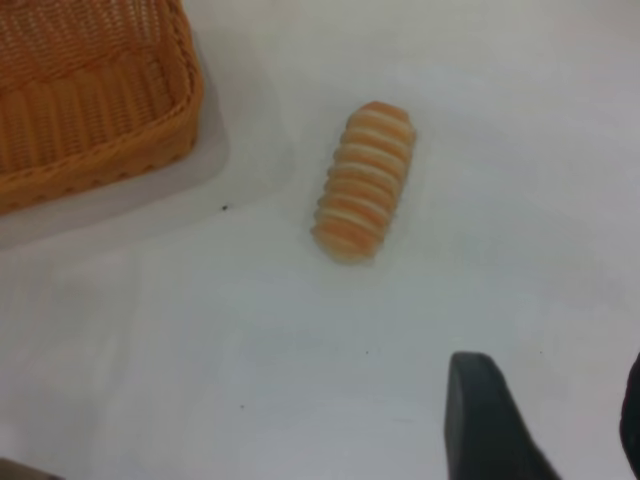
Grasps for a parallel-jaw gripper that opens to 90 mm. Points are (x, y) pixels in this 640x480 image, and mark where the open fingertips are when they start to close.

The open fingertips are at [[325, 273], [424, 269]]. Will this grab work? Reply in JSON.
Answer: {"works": false, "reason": "slips"}

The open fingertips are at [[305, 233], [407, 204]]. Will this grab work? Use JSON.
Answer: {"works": true}

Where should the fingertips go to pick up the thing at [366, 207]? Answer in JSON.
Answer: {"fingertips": [[319, 173], [413, 196]]}

